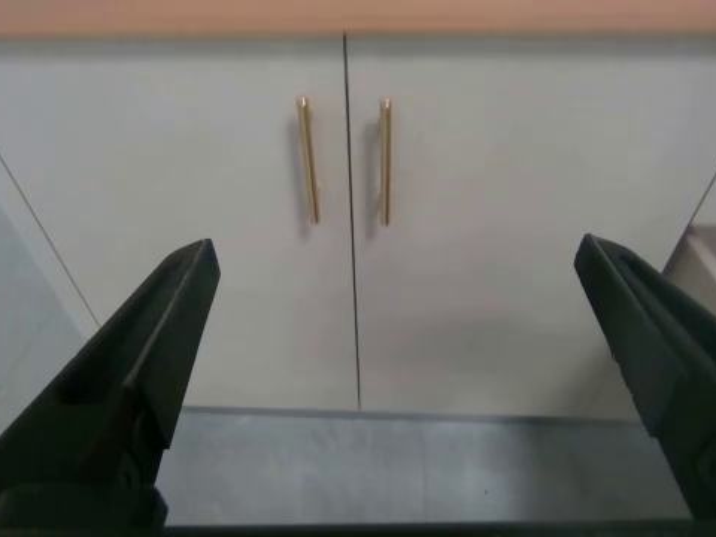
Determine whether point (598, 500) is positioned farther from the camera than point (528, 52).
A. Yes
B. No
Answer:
A. Yes
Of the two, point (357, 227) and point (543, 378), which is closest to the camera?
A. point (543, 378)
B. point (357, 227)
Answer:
B. point (357, 227)
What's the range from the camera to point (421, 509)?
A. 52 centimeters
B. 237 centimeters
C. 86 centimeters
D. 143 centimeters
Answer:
C. 86 centimeters
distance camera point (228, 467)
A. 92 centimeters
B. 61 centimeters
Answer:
A. 92 centimeters
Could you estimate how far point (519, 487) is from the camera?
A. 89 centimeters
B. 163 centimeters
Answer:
A. 89 centimeters
